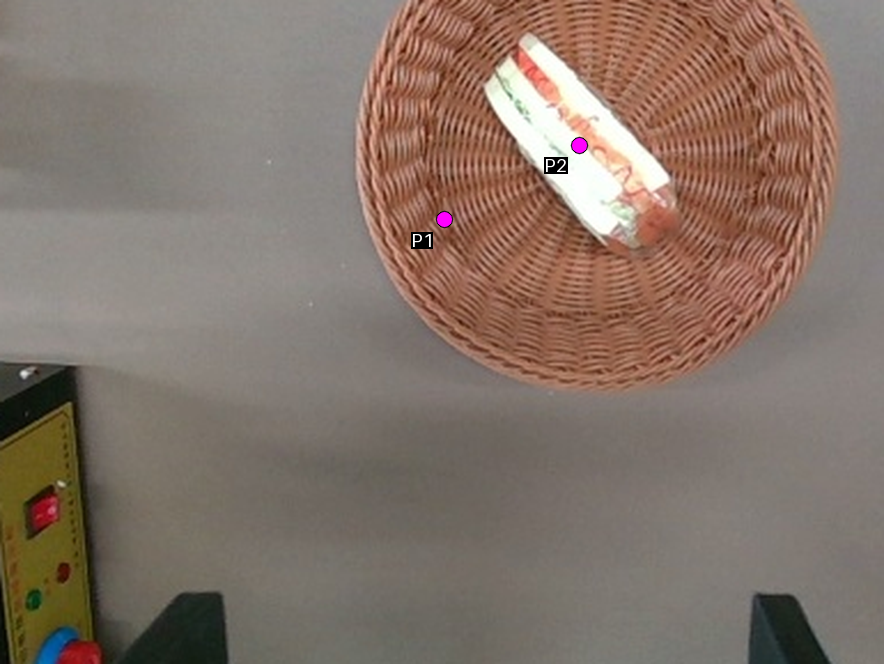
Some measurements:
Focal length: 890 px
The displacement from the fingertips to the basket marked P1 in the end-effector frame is 6.3 centimeters left, 4.8 centimeters up and 44.1 centimeters forward.
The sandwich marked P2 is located 36.6 centimeters from the end effector's fingertips.
